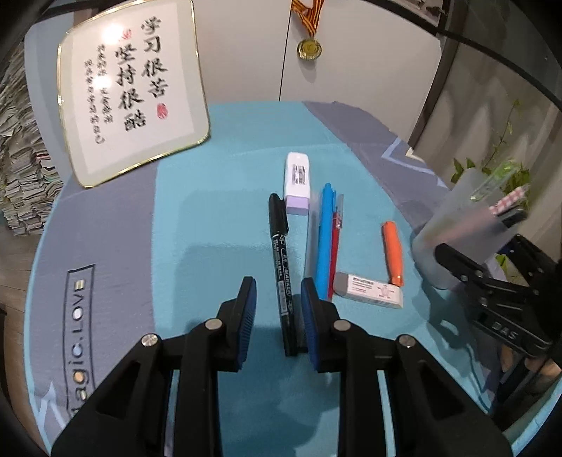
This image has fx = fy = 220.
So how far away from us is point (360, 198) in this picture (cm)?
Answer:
22.0
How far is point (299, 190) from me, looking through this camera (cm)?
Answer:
19.5
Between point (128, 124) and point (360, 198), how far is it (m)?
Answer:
0.284
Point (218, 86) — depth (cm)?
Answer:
45.2
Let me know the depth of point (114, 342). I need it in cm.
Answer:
10.3
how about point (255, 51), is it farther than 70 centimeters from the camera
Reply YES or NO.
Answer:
NO.
